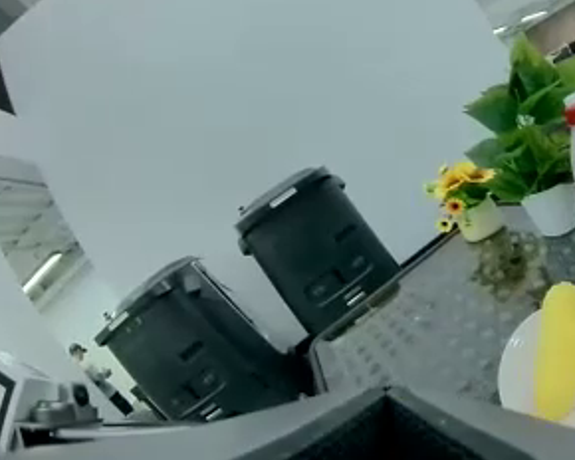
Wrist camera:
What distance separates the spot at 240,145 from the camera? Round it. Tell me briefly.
Looks like 2.0 meters.

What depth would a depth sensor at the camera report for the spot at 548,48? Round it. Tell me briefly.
Estimated at 3.1 meters.

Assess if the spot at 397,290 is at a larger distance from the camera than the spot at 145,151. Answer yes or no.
no

